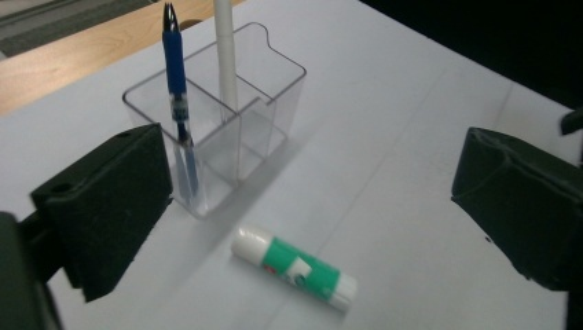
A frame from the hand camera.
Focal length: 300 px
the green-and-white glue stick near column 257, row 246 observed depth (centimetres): 22
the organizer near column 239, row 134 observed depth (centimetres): 20
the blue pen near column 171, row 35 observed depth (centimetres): 18
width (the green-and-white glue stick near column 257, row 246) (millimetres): 23
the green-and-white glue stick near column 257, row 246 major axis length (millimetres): 95
